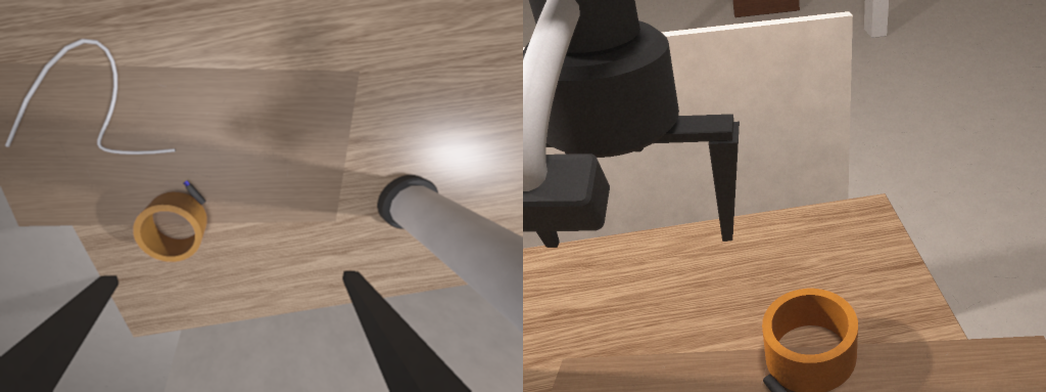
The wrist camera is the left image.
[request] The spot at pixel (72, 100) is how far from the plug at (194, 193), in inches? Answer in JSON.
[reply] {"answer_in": 7.6}
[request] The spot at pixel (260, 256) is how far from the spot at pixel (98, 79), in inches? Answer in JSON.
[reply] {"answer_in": 13.7}
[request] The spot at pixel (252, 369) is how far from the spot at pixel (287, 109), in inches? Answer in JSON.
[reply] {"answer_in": 24.6}
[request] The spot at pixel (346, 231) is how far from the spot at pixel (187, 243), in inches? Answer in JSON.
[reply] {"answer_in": 10.6}
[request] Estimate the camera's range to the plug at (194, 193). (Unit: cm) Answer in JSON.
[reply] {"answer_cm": 34.9}
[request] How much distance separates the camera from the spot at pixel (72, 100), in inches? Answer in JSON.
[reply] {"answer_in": 11.8}
